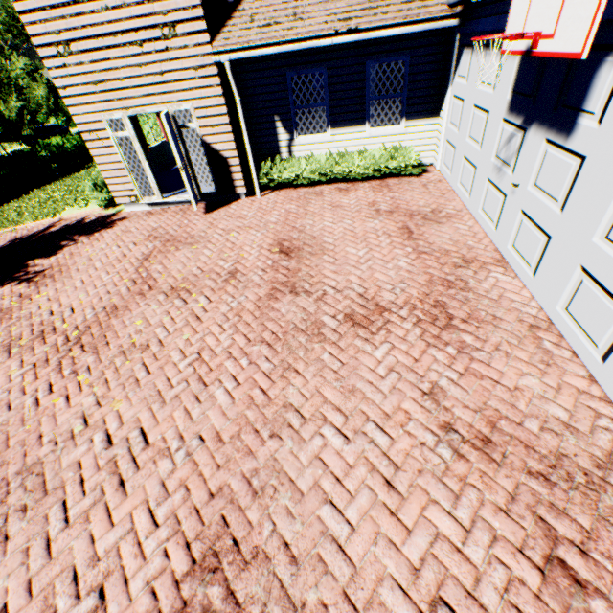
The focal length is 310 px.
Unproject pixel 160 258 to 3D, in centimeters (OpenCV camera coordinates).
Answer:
(-326, -108, 683)

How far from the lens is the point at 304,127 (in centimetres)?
900

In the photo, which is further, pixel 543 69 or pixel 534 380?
pixel 543 69

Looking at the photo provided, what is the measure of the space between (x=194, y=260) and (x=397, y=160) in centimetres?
591

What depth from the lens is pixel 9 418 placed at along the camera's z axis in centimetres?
395

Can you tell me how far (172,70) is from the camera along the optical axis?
7.11 m

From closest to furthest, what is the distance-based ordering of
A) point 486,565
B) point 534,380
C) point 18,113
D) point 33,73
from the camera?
1. point 486,565
2. point 534,380
3. point 18,113
4. point 33,73

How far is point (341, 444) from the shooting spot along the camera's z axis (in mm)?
3105

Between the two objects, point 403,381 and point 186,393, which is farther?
point 186,393

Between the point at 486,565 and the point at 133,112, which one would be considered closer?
the point at 486,565

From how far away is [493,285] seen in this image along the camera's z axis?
4633 millimetres

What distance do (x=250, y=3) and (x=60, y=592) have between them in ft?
33.0

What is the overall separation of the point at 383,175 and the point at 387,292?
553 cm

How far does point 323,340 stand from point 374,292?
1271 millimetres

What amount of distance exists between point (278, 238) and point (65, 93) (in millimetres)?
6633

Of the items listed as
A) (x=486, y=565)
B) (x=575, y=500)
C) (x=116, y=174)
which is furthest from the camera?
(x=116, y=174)

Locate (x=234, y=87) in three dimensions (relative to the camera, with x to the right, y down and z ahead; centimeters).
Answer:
(-169, -511, 716)

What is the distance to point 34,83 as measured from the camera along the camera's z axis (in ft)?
105

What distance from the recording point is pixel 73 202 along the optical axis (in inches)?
446

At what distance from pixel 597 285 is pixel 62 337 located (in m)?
7.35

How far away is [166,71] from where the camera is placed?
7133mm

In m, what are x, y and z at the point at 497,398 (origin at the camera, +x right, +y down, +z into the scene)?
(2.03, 0.98, 3.26)

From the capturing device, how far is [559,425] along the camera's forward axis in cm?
296
